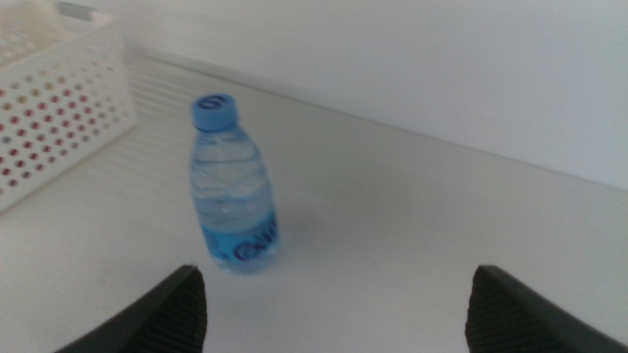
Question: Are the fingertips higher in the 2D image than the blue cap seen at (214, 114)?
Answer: no

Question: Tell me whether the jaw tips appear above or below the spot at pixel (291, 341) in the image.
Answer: above

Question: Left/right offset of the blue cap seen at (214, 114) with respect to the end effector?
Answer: 7.7 cm to the left

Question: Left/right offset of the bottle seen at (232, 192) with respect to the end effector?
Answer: 7.0 cm to the left

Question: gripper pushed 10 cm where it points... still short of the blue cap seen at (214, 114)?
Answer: yes

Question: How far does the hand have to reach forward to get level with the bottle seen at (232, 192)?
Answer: approx. 21.2 cm

